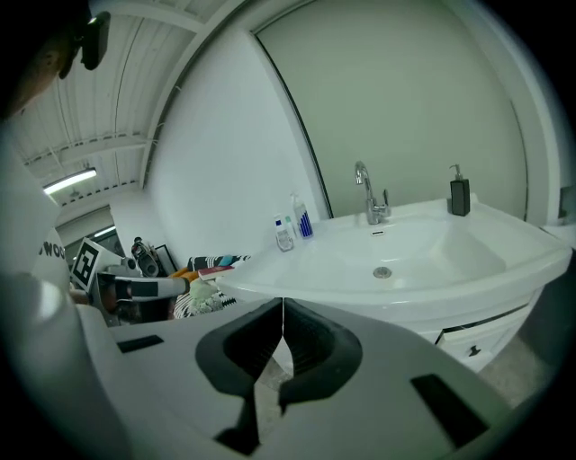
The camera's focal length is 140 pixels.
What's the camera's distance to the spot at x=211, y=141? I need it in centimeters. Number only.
88.7
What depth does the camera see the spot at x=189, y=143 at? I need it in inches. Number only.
41.1
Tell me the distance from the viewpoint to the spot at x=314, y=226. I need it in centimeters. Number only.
69.2
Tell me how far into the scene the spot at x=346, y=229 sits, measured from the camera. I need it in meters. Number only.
0.579
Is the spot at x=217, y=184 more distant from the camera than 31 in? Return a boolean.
true
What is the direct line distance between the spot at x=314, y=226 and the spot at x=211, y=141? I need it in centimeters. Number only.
103.0
